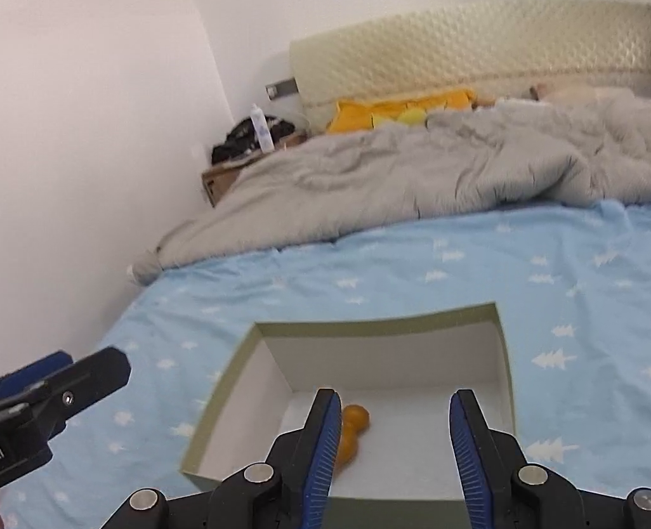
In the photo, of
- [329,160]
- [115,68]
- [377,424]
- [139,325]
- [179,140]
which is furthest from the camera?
[179,140]

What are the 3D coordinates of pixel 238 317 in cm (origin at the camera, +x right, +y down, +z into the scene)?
(-14.2, 8.3, 61.8)

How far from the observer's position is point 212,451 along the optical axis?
0.290m

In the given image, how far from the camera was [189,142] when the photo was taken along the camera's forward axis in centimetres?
169.3

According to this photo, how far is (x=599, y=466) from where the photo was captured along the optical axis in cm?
23.4

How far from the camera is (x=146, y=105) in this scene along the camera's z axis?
1429 millimetres

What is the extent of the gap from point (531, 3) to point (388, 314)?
5.223ft

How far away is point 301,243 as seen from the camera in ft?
2.528

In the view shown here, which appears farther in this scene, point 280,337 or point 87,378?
point 280,337

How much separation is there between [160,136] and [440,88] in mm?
1217

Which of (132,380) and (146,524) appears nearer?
(146,524)

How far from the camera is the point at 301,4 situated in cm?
160.0

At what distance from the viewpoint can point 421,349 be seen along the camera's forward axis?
34.4cm

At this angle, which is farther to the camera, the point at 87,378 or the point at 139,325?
the point at 139,325

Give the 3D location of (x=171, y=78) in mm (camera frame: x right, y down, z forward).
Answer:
(-736, -860, 1561)

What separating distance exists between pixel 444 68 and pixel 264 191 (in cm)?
102.5

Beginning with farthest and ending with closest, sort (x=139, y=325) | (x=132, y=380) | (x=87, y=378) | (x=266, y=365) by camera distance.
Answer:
(x=139, y=325) > (x=132, y=380) > (x=266, y=365) > (x=87, y=378)

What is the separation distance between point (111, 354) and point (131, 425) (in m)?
0.413

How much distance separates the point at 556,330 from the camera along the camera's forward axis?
15.09 inches

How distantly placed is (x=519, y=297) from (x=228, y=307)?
0.464 metres

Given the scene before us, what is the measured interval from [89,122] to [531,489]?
1541 mm

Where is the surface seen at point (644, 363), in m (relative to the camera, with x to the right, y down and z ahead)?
(0.326, 0.097, 0.293)

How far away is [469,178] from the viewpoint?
2.353 feet
